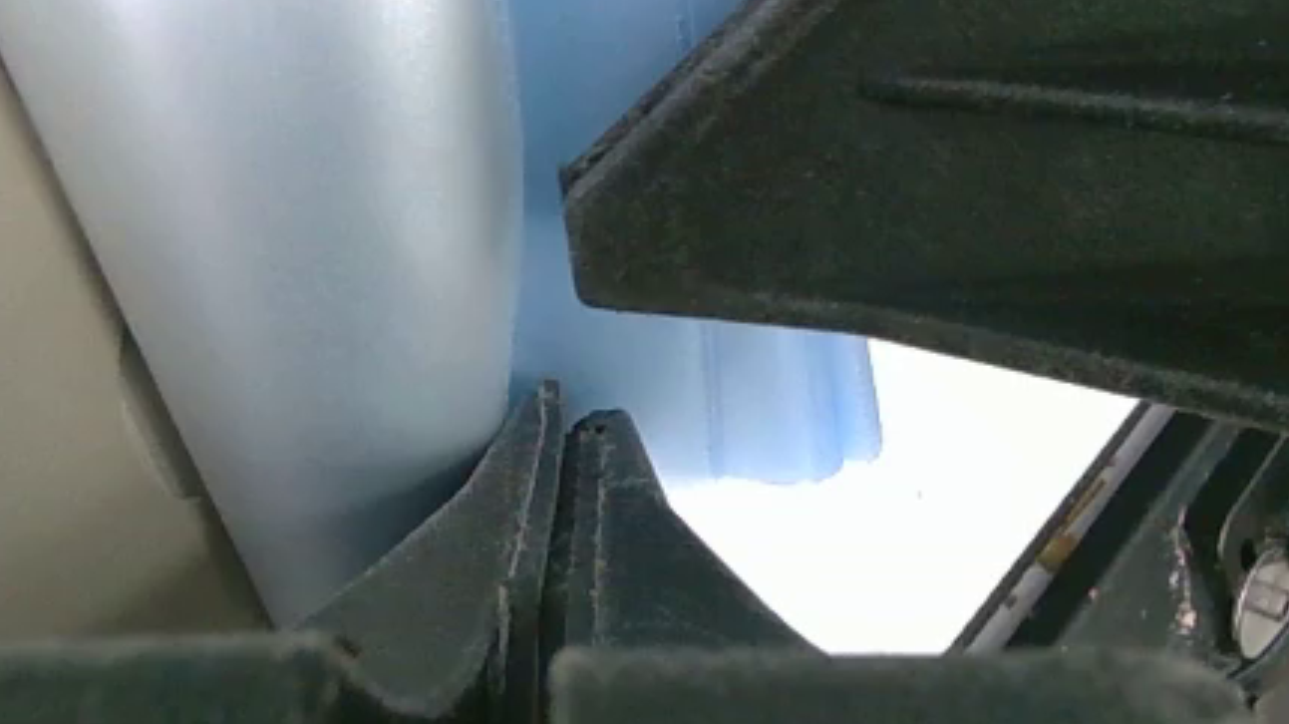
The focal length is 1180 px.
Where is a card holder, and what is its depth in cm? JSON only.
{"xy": [252, 43], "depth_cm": 10.1}
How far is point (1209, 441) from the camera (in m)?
0.287
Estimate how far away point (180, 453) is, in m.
0.132
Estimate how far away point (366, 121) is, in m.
0.108
